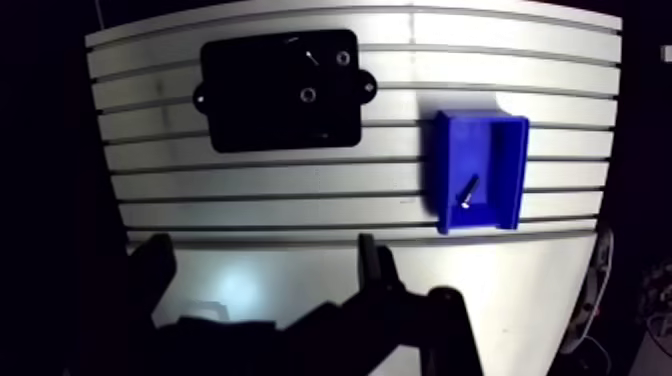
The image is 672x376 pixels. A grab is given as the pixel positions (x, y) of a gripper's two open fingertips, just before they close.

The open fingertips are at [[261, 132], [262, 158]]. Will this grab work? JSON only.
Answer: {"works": true}

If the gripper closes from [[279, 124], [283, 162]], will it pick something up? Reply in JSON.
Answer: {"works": true}

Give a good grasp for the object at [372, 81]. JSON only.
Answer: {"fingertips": [[284, 131], [286, 154]]}

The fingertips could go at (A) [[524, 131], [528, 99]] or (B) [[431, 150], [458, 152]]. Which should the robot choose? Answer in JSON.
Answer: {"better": "B", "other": "finger_hits_object"}

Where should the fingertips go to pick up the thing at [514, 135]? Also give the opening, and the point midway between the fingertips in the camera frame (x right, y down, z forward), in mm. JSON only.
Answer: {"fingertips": [[431, 189], [455, 192]], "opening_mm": 31, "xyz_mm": [142, -10, 476]}

